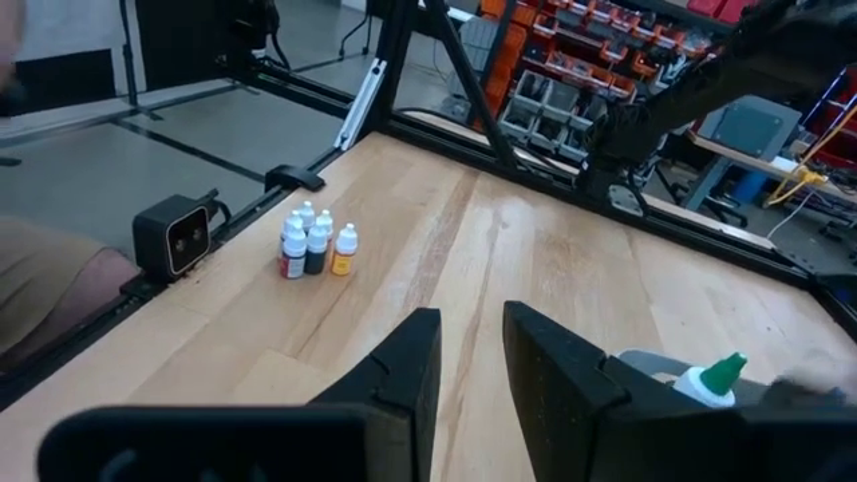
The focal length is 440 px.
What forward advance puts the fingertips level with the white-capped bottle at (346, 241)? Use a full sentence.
The white-capped bottle at (346, 241) lies ahead of the gripper tips, along the gripper axis, by 25.2 centimetres.
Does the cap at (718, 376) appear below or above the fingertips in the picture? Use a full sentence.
The cap at (718, 376) appears below the fingertips in the picture.
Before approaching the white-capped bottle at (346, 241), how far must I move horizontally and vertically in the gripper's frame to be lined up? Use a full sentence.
The sideways and vertical offset from the gripper's axis to the white-capped bottle at (346, 241) is 8.3 centimetres left and 7.5 centimetres down.
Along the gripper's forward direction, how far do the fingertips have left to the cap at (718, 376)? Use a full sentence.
The forward offset of the cap at (718, 376) from the gripper's fingertips along the approach axis is 10.0 centimetres.
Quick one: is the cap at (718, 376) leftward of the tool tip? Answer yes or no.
No
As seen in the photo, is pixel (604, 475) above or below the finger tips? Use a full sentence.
Pixel (604, 475) appears below the finger tips in the photo.
